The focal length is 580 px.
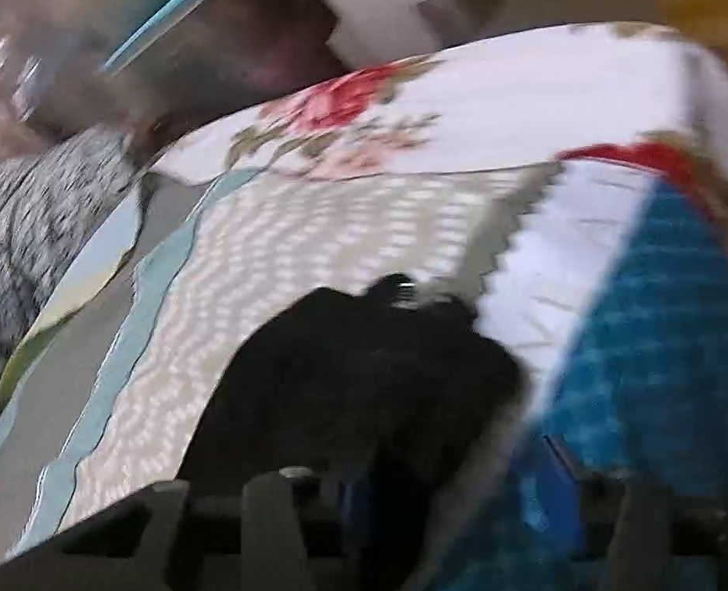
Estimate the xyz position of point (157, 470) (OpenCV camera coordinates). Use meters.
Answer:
(-0.100, 0.081, 0.255)

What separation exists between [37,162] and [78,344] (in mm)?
354

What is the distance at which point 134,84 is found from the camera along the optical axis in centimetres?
71.3

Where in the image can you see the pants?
(342, 380)

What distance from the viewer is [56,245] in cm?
63.9

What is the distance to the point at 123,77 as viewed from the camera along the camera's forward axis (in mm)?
720

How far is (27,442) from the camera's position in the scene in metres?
0.455

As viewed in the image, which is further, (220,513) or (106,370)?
(106,370)

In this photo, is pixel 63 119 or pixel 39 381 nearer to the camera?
pixel 39 381

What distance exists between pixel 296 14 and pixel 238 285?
358 millimetres

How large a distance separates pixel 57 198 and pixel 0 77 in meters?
0.751

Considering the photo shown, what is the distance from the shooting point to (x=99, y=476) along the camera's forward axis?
30.5 centimetres

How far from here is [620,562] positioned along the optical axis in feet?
0.202

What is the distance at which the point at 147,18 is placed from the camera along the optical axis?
1.837ft

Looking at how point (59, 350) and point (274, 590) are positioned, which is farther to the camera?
point (59, 350)

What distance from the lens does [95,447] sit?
326mm

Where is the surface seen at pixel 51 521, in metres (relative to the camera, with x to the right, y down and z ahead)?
(-0.222, 0.151, 0.340)
